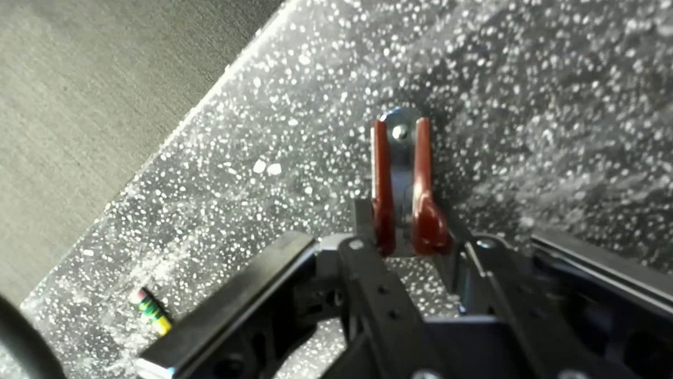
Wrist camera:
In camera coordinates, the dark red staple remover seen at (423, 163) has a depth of 15.6 cm.
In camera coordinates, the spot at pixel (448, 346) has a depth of 8.6 cm.
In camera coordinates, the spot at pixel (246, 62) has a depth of 17.0 cm.
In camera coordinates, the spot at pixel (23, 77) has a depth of 115.6 cm.
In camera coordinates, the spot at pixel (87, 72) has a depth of 111.3 cm.
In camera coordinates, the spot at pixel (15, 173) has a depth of 128.5 cm.
